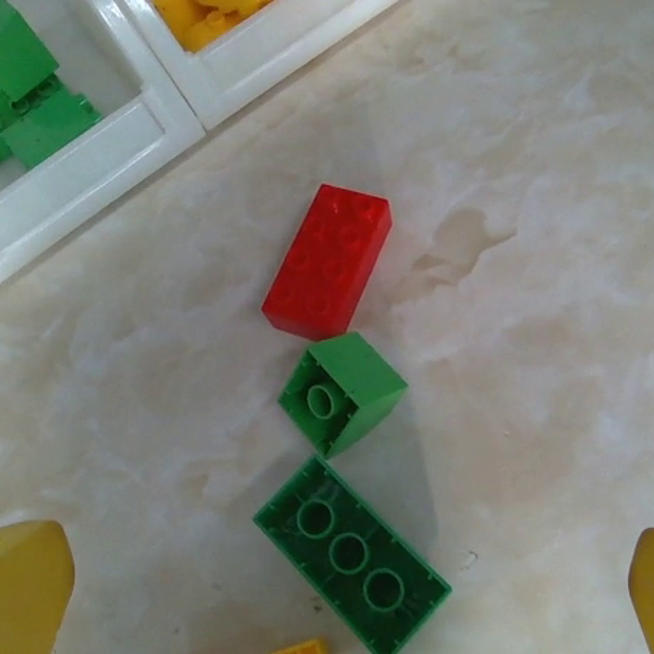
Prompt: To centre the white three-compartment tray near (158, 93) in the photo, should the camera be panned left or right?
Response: left

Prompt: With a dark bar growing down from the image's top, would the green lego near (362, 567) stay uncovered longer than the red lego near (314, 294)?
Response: yes

